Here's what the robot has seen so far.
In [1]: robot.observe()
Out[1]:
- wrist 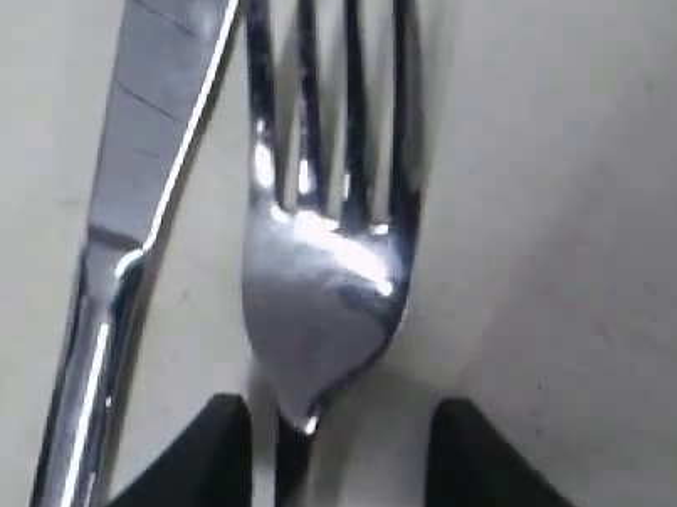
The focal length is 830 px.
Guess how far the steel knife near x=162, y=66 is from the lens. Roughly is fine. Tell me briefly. The steel knife near x=162, y=66 sits about 12 centimeters away.
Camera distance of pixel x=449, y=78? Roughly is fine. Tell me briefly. Depth: 11 centimeters.
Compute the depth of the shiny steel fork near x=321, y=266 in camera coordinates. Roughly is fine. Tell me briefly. Maybe 12 centimeters.
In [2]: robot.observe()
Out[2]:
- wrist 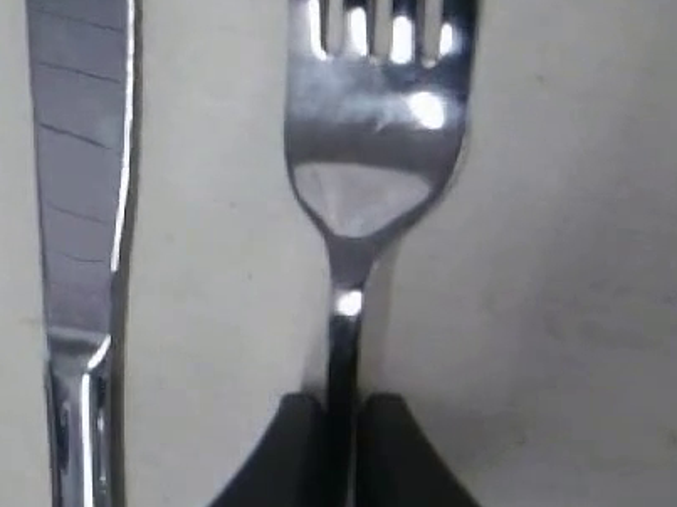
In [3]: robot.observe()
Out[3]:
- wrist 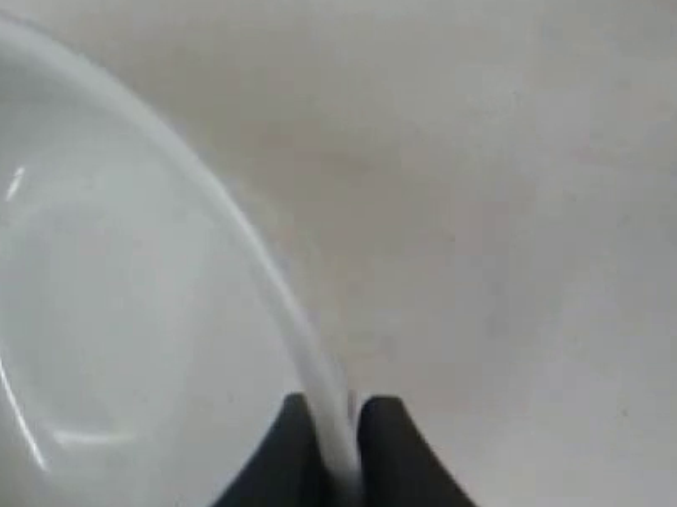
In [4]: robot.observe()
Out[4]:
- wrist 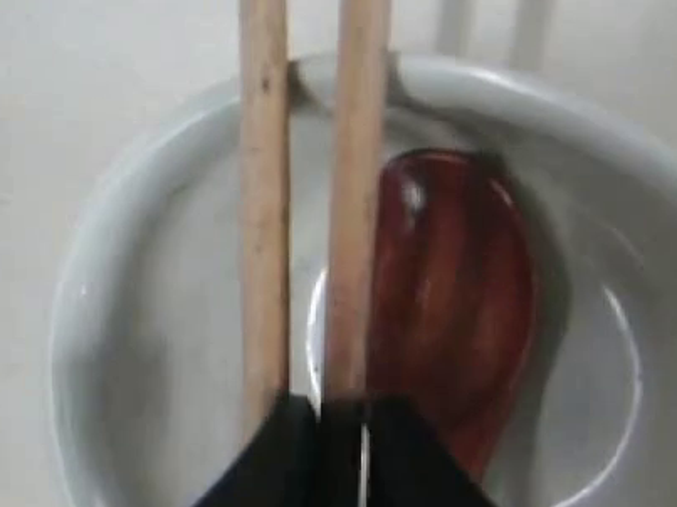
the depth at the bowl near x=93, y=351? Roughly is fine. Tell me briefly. The camera is 15 centimeters from the bowl near x=93, y=351.
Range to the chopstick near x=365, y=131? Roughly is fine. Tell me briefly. Estimated at 11 centimeters.
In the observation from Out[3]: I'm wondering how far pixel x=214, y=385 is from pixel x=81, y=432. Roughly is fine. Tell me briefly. I'd say 3 centimeters.
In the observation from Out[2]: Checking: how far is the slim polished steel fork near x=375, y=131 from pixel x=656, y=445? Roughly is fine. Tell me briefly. Approximately 6 centimeters.
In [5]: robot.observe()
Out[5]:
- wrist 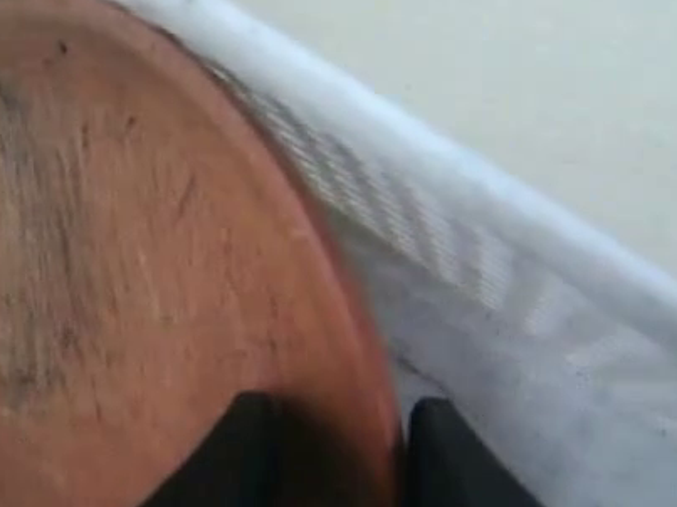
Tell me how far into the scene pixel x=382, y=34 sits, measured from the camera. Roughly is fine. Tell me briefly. Approximately 18 centimeters.
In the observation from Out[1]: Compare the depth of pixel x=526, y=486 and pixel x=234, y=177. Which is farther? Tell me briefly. That's pixel x=234, y=177.
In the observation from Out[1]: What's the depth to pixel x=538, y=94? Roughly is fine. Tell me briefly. 11 centimeters or so.
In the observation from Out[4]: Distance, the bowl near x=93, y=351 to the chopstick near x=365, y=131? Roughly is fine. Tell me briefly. Roughly 7 centimeters in a straight line.
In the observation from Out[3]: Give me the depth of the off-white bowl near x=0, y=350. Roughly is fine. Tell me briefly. Roughly 17 centimeters.
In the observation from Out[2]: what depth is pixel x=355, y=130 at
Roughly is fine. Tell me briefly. 11 centimeters, roughly.
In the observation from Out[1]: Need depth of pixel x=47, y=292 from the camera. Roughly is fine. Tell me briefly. Roughly 13 centimeters from the viewpoint.
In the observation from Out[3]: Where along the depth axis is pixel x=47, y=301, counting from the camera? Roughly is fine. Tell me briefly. Pixel x=47, y=301 sits about 17 centimeters away.
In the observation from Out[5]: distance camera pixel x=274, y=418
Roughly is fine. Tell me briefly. Approximately 11 centimeters.
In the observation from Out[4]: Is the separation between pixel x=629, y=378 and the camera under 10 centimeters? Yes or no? No.
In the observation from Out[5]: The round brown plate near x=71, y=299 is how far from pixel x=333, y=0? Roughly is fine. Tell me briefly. ~9 centimeters
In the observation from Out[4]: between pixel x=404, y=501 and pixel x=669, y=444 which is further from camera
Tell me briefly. Pixel x=669, y=444 is the farther one.
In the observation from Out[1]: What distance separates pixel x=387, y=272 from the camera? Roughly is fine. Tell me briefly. 12 centimeters or so.
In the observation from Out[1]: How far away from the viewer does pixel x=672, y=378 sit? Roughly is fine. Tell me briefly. Close to 12 centimeters.
